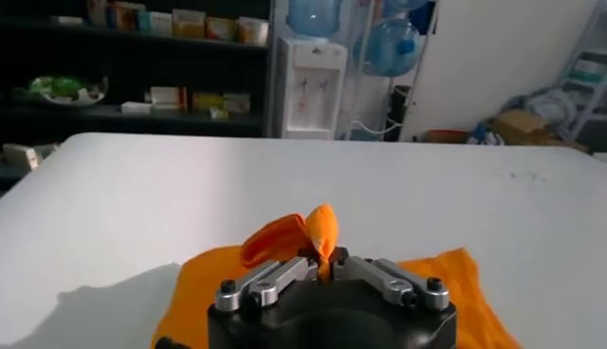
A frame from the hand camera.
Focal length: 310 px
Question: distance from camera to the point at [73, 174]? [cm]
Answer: 46.4 centimetres

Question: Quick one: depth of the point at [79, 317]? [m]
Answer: 0.275 metres

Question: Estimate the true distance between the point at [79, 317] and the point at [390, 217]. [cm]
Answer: 38.6 centimetres

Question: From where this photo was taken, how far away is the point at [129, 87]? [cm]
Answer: 166.9 centimetres

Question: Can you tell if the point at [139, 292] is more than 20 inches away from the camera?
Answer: nope

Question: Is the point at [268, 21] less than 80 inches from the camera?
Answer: yep

